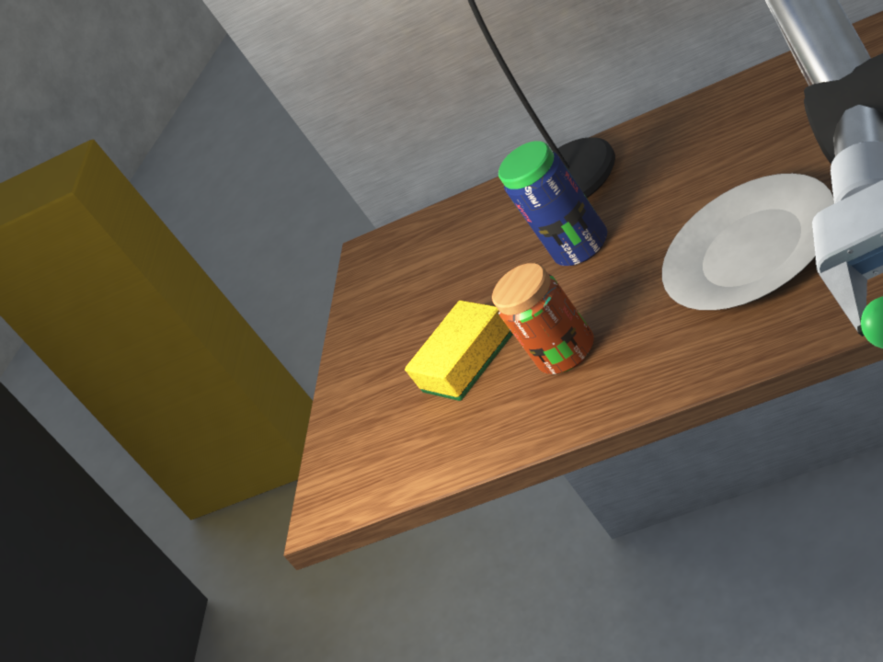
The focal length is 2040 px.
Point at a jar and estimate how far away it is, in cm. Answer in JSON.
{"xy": [552, 203], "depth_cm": 225.9}
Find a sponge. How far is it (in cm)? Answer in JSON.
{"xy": [459, 350], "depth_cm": 225.0}
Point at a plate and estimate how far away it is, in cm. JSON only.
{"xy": [745, 242], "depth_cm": 217.1}
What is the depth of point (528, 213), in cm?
227.5
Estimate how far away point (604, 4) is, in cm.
251.5
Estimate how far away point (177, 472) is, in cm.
372.0
